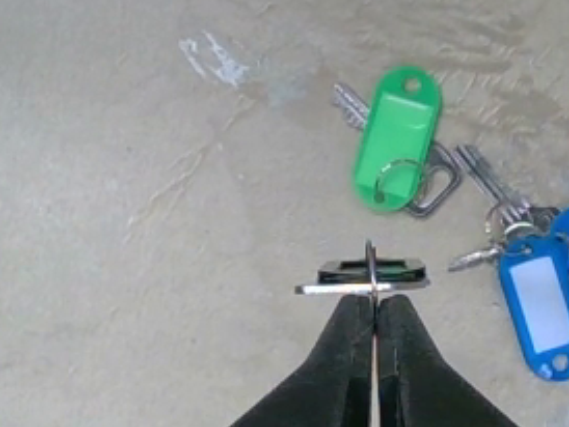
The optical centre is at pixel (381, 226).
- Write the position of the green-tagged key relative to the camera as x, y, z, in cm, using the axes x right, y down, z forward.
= (0.8, -4.1, 27.0)
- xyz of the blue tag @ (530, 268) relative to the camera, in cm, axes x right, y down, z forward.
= (4.9, 1.4, 26.7)
